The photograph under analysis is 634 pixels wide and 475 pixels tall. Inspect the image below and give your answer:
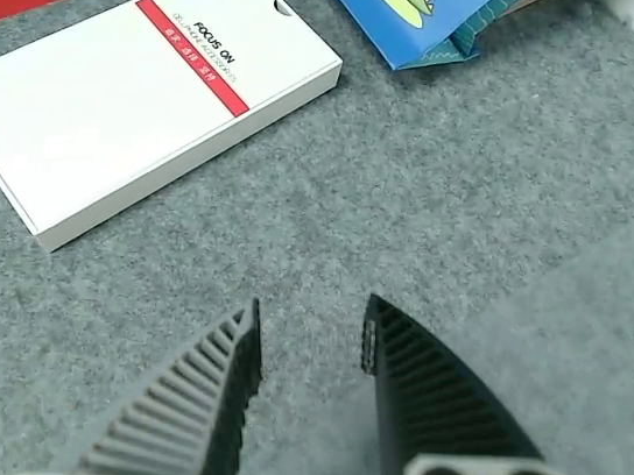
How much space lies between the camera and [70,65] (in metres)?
0.26

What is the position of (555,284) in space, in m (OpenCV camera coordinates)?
(0.124, 0.025, 0.280)

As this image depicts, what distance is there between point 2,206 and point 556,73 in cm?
32.9

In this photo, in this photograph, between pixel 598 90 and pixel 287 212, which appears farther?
pixel 598 90

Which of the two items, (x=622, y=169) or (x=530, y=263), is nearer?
(x=530, y=263)

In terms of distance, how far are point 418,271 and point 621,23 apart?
253 millimetres

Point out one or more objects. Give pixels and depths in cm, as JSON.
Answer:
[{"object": "white box", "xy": [141, 89], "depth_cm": 26.0}]

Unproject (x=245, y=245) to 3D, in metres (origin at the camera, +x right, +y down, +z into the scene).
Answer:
(-0.036, 0.004, 0.259)

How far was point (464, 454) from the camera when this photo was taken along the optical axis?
8.1 cm

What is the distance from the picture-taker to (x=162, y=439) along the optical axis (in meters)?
0.08

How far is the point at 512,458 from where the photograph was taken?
0.264 ft

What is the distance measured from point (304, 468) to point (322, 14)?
259mm

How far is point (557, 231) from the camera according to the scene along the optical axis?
0.962 feet

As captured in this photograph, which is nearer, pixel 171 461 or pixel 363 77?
pixel 171 461

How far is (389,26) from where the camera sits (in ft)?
0.96

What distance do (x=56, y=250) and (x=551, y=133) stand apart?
28.2cm

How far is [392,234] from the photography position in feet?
0.90

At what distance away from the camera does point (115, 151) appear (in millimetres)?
245
